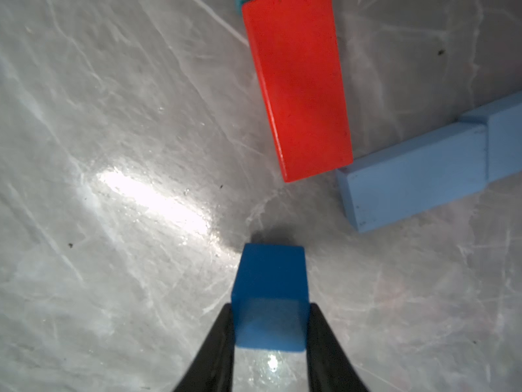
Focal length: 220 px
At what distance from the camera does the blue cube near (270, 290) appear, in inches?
Roughly 3.4 in from the viewpoint.
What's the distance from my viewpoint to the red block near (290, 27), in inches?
Depth: 2.9 in.
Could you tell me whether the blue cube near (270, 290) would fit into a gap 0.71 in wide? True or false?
False
